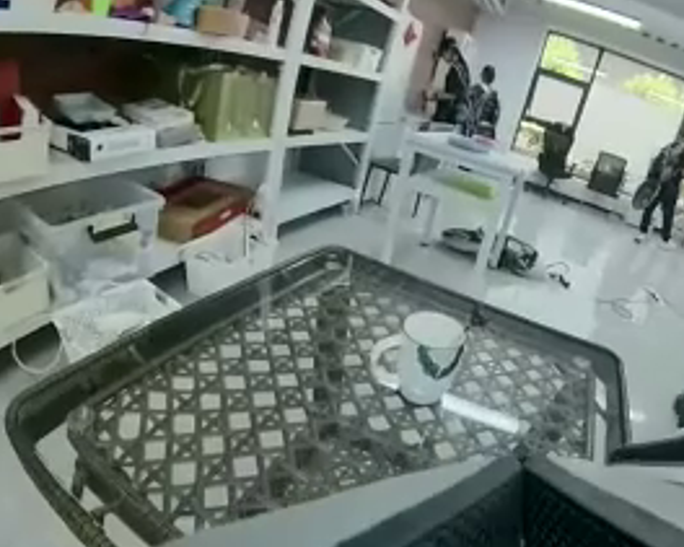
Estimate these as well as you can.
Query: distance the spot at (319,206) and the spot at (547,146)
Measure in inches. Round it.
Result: Around 147 in.
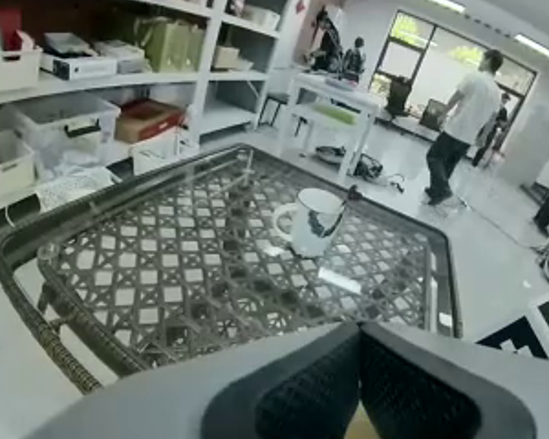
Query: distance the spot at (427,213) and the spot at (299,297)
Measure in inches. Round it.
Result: Around 92 in.
